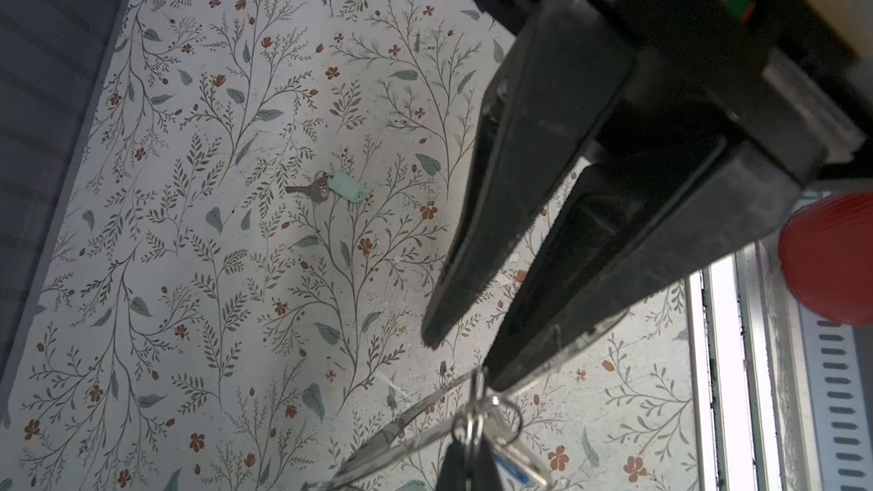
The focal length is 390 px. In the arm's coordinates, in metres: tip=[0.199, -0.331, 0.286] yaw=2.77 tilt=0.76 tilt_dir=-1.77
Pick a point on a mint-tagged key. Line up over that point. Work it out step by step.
Mint-tagged key: pixel (339, 185)
Going straight down, the gripper lands at: (511, 388)
Offset right in the picture ≈ -0.179 m
Offset up in the picture ≈ 0.198 m
Picture right, in the arm's axes = (cos(yaw), sin(yaw)) = (cos(2.77), sin(2.77)) = (-0.932, 0.363)
Picture up, in the arm's axes = (-sin(yaw), cos(yaw)) = (-0.363, -0.932)
Move = offset right × picture right + offset up × picture up = -0.179 × (-0.932, 0.363) + 0.198 × (-0.363, -0.932) = (0.095, -0.250) m
New position = tip + move = (0.199, -0.331) + (0.095, -0.250) = (0.294, -0.581) m
Length of the move = √(0.095² + (-0.250)²) = 0.267 m
Already lined up (within 0.02 m)? 0.267 ≥ 0.02, so no
